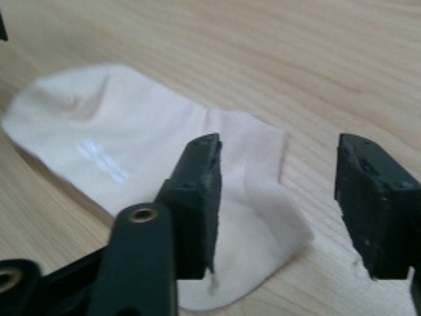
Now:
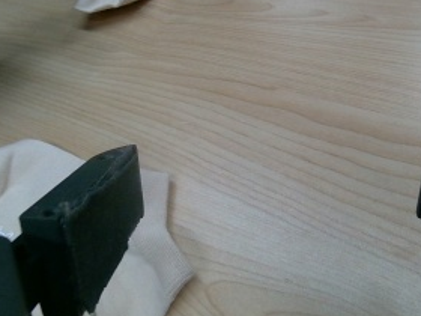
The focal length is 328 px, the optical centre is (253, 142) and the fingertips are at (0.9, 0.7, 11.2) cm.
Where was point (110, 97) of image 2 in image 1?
[163, 63]
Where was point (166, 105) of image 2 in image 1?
[230, 87]
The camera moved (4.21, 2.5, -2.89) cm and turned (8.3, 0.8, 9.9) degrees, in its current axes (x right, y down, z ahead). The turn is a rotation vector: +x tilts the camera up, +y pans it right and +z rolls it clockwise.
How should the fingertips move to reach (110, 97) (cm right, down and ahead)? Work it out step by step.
In image 1: (163, 63)
Lens distortion: small
Corrected for the turn = (163, 63) rotated by (-8.3, -0.8, -9.9) degrees = (152, 128)
Parallax in x = 152 - 110 = 42 px
Pixels from centre = 152 - 253 = -101 px
Depth = (focal length × move right - pixels from centre × move ahead) / parallax = (328 × 4.21 - (-101) × (-2.89)) / 42 = (1380.88 - 291.89) / 42 = 1088.99 / 42 = 25.9 cm
Right of the camera = (x - centre x) × depth / focal length = (110 - 253) × 25.9 / 328 = -11.3 cm
Down from the camera = (y - centre y) × depth / focal length = (97 - 142) × 25.9 / 328 = -3.6 cm
From the fingertips = (right, down, depth) - fingertips = (-11.3, -3.6, 25.9) - (0.9, 0.7, 11.2) = (-12.2, -4.3, 14.7) cm
Would closing now pinch that exact spot? no
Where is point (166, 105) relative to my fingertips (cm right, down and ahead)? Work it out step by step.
In image 1: (230, 87)
Lens distortion: small
Corrected for the turn = (230, 87) rotated by (-8.3, -0.8, -9.9) degrees = (221, 140)
Parallax in x = 221 - 166 = 55 px
Pixels from centre = 221 - 253 = -32 px
Depth = (focal length × move right - pixels from centre × move ahead) / parallax = (328 × 4.21 - (-32) × (-2.89)) / 55 = (1380.88 - 92.48) / 55 = 1288.4 / 55 = 23.4 cm
Right of the camera = (x - centre x) × depth / focal length = (166 - 253) × 23.4 / 328 = -6.2 cm
Down from the camera = (y - centre y) × depth / focal length = (105 - 142) × 23.4 / 328 = -2.6 cm
From the fingertips = (right, down, depth) - fingertips = (-6.2, -2.6, 23.4) - (0.9, 0.7, 11.2) = (-7.1, -3.3, 12.2) cm
Would closing now pinch that exact spot? no
